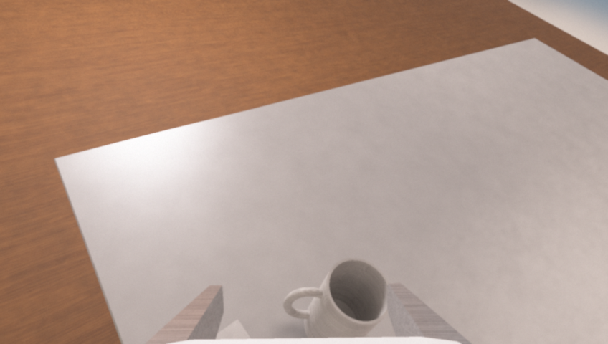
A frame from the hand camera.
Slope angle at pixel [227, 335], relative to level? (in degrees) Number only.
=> 0
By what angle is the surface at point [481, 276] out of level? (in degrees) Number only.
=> 0
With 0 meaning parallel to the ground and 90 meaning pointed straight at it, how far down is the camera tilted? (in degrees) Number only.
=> 46
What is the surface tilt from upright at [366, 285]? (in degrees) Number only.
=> 0
